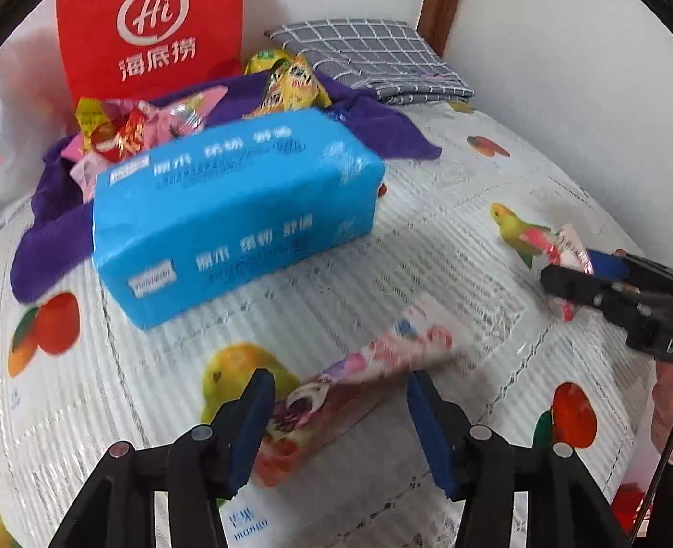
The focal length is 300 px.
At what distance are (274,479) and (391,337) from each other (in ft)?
0.29

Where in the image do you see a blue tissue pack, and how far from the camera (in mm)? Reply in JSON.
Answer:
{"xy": [234, 212], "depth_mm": 122}

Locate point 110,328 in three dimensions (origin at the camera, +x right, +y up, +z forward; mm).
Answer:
(-131, -28, 132)

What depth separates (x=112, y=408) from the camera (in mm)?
105

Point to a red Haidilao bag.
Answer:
(154,33)

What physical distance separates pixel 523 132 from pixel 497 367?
597 millimetres

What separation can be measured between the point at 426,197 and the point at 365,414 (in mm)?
177

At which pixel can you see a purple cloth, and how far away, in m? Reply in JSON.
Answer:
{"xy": [393, 130], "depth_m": 0.244}

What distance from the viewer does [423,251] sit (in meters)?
0.19

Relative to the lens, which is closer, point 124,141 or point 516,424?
point 516,424

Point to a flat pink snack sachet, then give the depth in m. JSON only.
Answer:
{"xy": [369, 370], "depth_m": 0.131}

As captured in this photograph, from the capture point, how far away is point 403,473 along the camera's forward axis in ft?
0.34

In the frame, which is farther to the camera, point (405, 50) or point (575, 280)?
point (405, 50)

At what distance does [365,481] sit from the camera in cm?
10.1

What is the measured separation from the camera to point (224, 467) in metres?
0.06

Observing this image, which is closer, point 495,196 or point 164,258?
point 164,258

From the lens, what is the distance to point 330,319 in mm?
152

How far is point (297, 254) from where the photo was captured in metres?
0.17

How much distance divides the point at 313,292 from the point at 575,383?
18.4 centimetres

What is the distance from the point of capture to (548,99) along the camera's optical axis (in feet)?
1.32

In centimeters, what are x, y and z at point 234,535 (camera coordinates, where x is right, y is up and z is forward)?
(-4.3, -10.5, 7.9)
